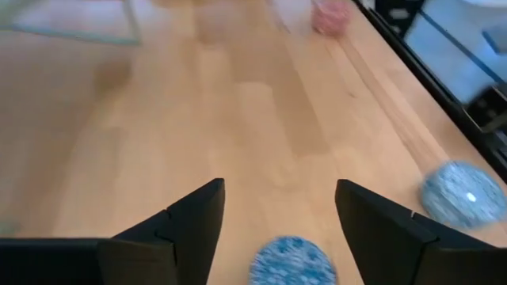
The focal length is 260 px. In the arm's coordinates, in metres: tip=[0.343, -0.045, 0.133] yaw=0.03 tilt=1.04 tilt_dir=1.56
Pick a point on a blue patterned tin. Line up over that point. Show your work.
Blue patterned tin: at (293, 261)
Where the gripper would land: (260, 260)
Offset right in the image ≈ 0.025 m
Offset up in the image ≈ -0.001 m
Image right, in the arm's axes = (cos(yaw), sin(yaw)) = (cos(0.03), sin(0.03)) = (1.000, 0.030)
Image up, in the arm's axes = (-sin(yaw), cos(yaw)) = (-0.030, 1.000)
Move = offset right × image right + offset up × image up = 0.025 × (1.000, 0.030) + (-0.001) × (-0.030, 1.000) = (0.025, 0.000) m
Goal = tip + move = (0.343, -0.045) + (0.025, 0.000) = (0.368, -0.045) m
Length of the move = √(0.025² + 0.000²) = 0.025 m
Lined up to begin with (within 0.02 m)? 0.025 ≥ 0.02, so no
